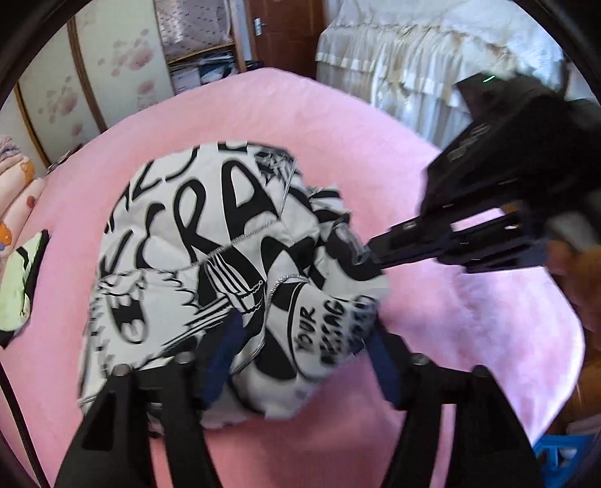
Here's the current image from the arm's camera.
* **the surface at column 358, row 179 camera distance:** 28.5 centimetres
* **3D dist the surface at column 254, row 108 to the surface at column 438, row 271:** 58.2 centimetres
* **nearer the camera, the surface at column 254, row 108 or the surface at column 432, row 262:** the surface at column 432, row 262
